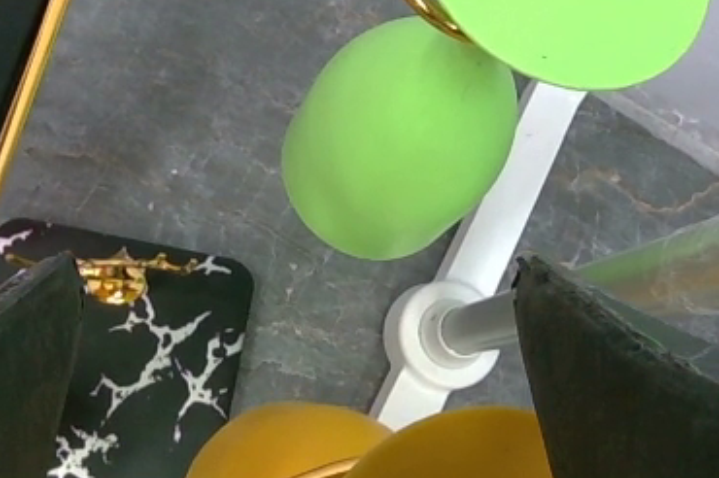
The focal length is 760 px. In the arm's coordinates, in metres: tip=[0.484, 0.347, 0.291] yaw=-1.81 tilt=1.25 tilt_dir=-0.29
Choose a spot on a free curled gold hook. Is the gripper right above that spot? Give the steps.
Free curled gold hook: at (428, 8)
Spot straight below the gripper: (229, 400)
Gap right in the picture ≈ 0.030 m
Gap up in the picture ≈ 0.064 m
Picture right, in the arm's axes = (cos(yaw), sin(yaw)) = (cos(-1.81), sin(-1.81)) = (-0.237, -0.972)
Picture up, in the arm's axes = (-sin(yaw), cos(yaw)) = (0.972, -0.237)
Move = gap right * picture right + gap up * picture up = 0.030 * (-0.237, -0.972) + 0.064 * (0.972, -0.237) = (0.055, -0.044) m
New position = tip + move = (0.484, 0.347) + (0.055, -0.044) = (0.539, 0.303) m
Length of the move = sqrt(0.055^2 + (-0.044)^2) = 0.070 m
Lined up (within 0.02 m)? 0.070 >= 0.02, so no
